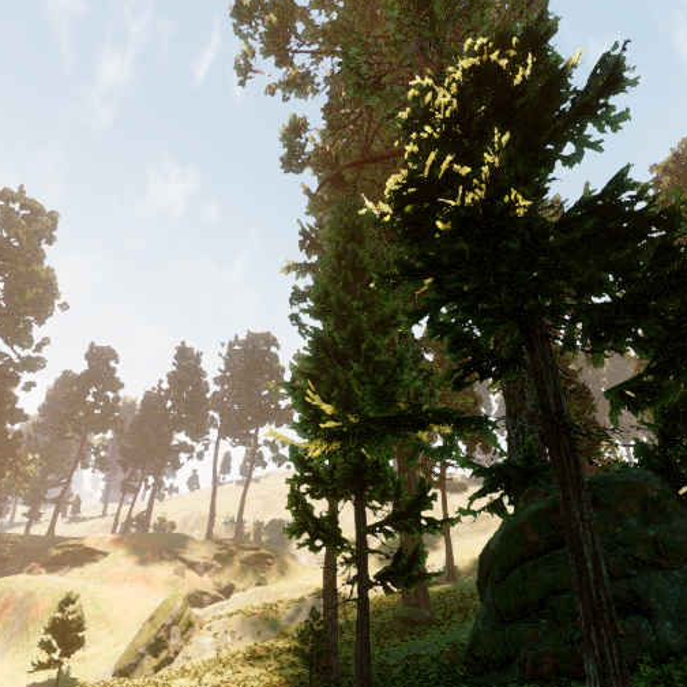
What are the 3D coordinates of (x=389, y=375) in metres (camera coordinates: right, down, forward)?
(1.98, 1.52, 19.44)

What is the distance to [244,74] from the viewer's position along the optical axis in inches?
1278

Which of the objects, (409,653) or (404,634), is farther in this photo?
(404,634)

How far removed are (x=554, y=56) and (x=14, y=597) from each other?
179ft

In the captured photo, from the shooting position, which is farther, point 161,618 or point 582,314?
point 161,618

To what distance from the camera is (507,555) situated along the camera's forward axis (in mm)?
15082

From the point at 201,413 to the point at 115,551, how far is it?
2392cm

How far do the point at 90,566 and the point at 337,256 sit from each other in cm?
5024

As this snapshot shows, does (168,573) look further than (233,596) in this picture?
Yes

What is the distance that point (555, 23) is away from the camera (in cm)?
1052

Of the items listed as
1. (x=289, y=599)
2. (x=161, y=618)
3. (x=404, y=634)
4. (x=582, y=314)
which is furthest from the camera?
(x=289, y=599)

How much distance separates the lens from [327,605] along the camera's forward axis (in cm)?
2207

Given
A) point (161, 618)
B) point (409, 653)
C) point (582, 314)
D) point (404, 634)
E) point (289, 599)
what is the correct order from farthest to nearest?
point (289, 599), point (161, 618), point (404, 634), point (409, 653), point (582, 314)

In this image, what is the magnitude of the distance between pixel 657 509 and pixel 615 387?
28.6 feet

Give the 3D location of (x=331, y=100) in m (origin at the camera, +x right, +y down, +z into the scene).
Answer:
(-0.97, -17.56, 33.60)

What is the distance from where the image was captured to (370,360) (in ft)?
64.0

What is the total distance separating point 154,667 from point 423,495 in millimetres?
23086

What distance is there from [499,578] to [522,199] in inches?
550

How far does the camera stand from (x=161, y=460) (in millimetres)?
66468

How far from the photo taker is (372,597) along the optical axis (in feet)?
111

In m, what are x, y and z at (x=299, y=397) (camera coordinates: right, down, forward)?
(-1.98, 2.45, 18.90)

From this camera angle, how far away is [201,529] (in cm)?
7259

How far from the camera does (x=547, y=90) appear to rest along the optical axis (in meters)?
9.59
